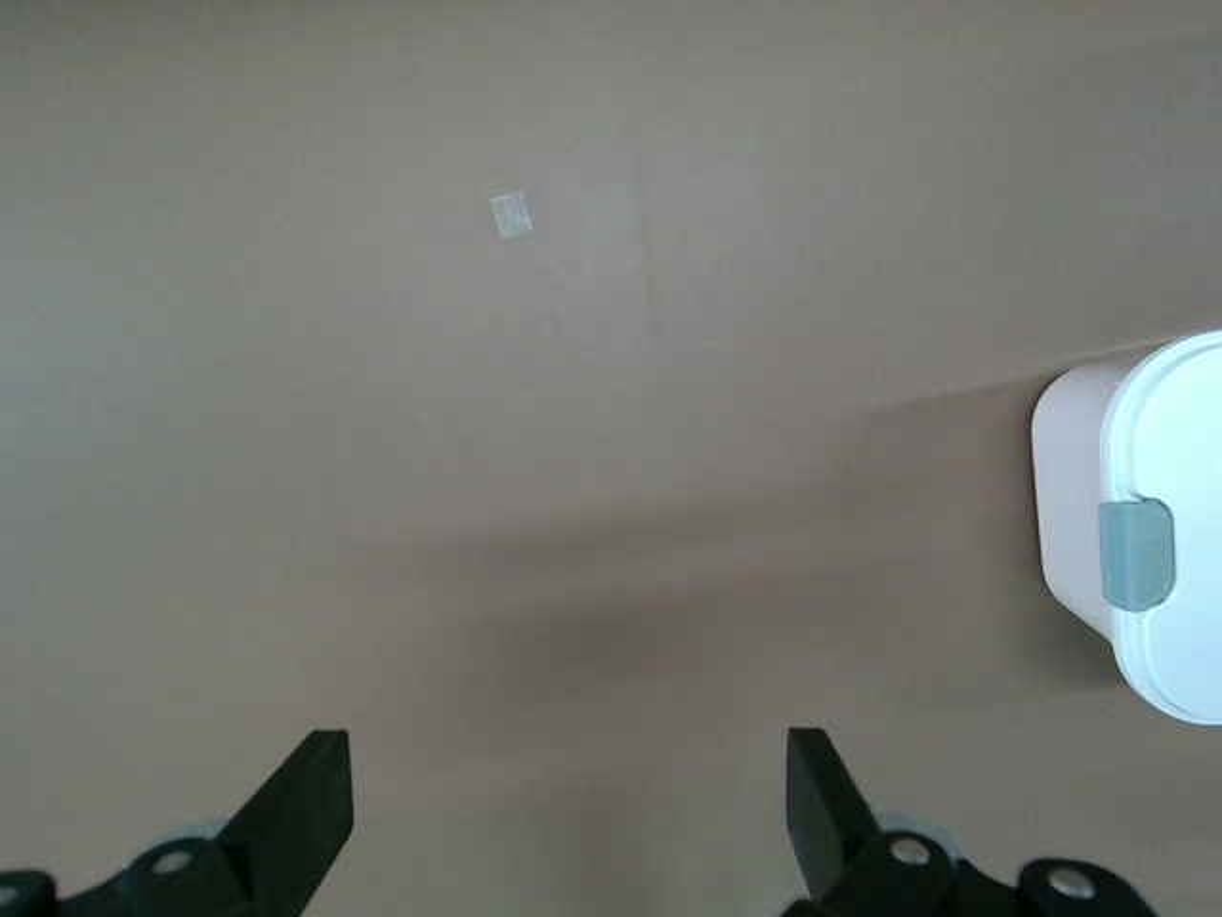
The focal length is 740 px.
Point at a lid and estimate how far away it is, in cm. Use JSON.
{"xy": [1159, 514], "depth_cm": 42.1}
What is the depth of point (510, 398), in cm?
56.2
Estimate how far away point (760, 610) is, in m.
0.59
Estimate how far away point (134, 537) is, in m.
0.58
